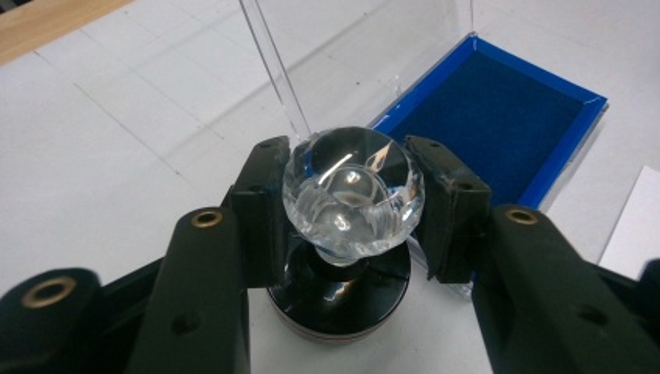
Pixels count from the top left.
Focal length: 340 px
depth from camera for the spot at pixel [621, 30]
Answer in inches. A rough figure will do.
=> 9 inches.
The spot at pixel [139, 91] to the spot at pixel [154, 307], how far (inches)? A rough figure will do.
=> 7 inches.
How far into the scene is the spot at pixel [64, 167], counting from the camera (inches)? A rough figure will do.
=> 7 inches.
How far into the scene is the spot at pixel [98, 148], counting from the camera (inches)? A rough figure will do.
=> 7 inches.
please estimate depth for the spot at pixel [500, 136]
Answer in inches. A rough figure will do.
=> 7 inches.
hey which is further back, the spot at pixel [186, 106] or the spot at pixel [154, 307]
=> The spot at pixel [186, 106].
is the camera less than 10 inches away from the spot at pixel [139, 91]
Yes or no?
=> Yes.
